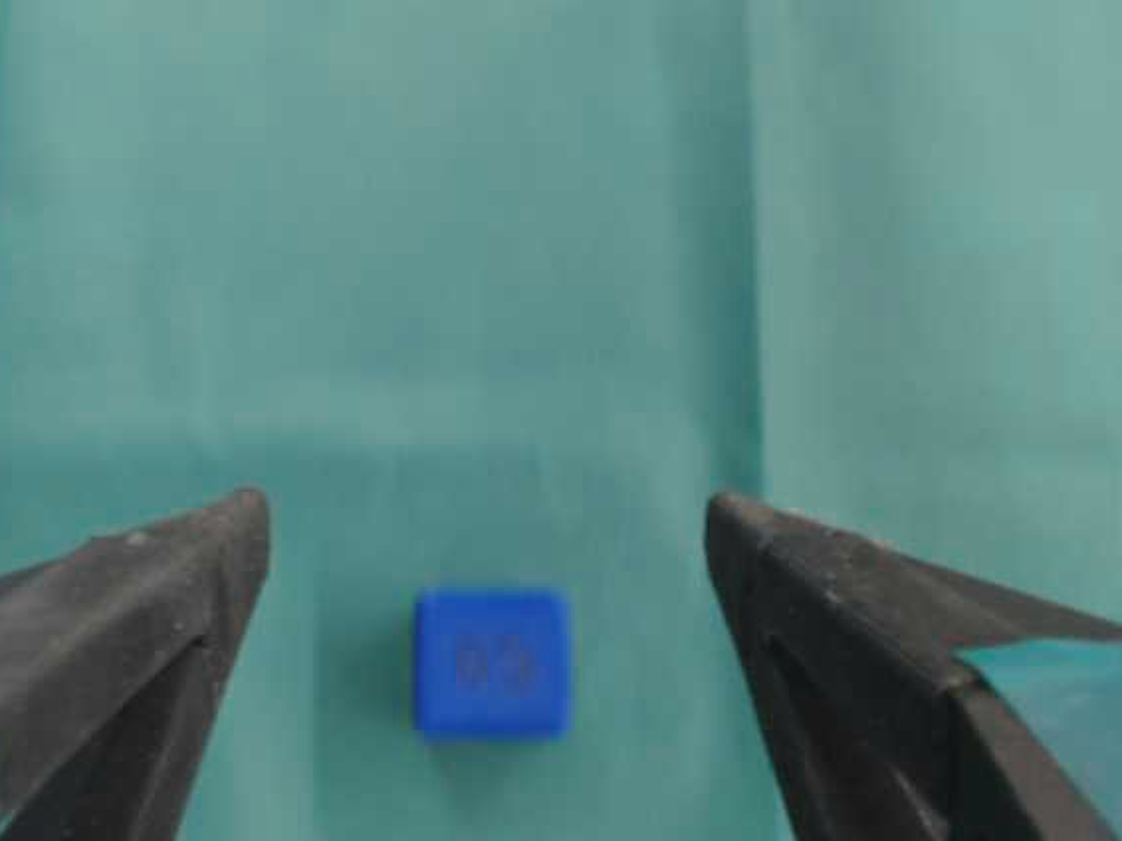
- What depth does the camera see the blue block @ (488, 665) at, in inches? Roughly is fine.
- Approximately 13 in.
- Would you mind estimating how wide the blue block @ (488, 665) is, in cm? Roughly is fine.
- Around 4 cm across.
